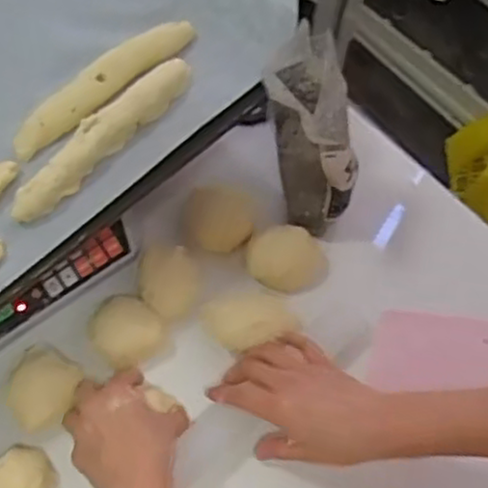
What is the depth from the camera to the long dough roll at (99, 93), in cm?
62.6
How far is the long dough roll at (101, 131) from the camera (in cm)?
59.9
